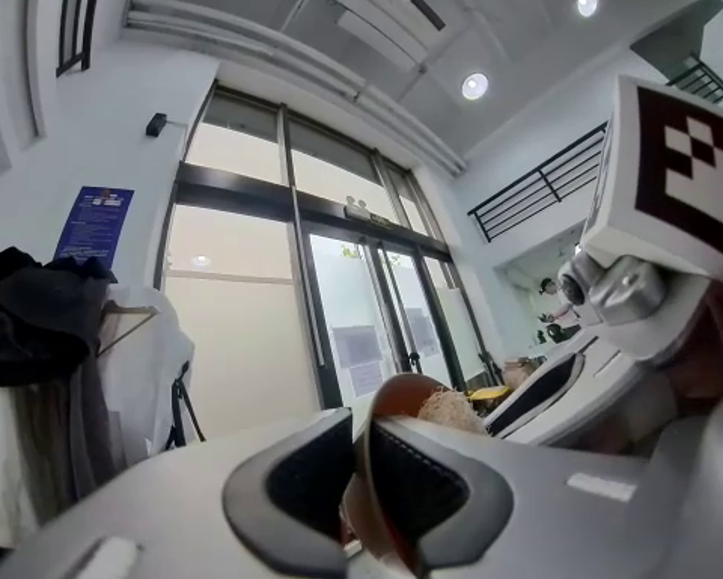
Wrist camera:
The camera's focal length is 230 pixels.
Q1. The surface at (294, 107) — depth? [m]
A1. Approximately 2.609 meters

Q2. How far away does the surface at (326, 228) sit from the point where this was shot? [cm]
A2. Approximately 204.6 centimeters

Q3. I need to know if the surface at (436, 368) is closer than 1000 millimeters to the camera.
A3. No

